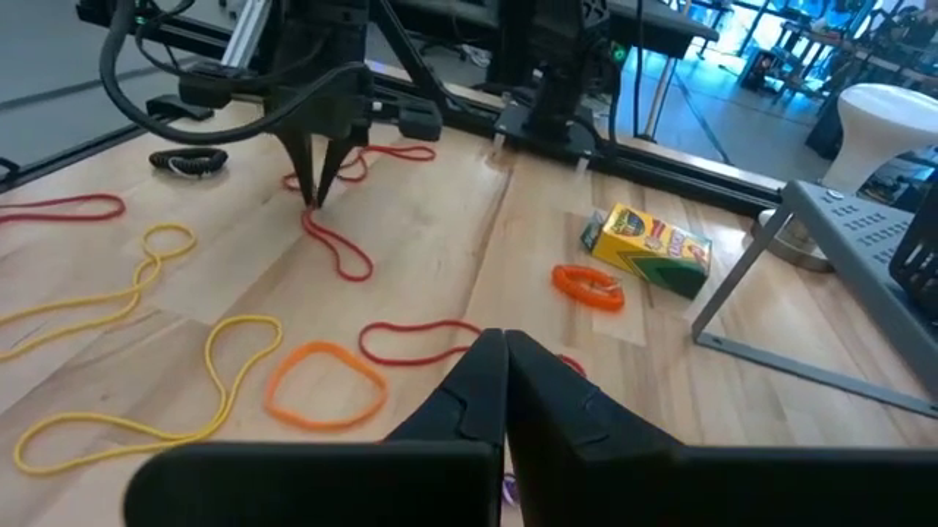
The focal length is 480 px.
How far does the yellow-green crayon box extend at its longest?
Taking its longest dimension, the yellow-green crayon box measures about 11 cm.
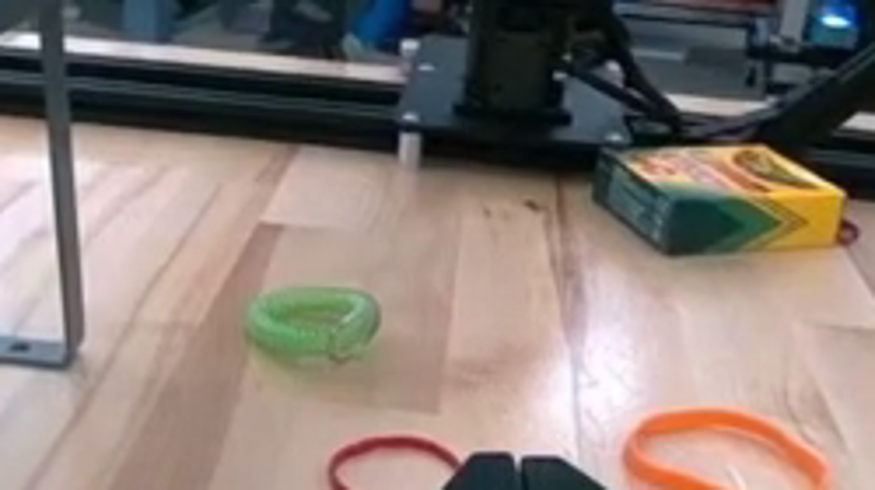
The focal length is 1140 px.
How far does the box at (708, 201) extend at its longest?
Taking its longest dimension, the box at (708, 201) measures about 11 cm.
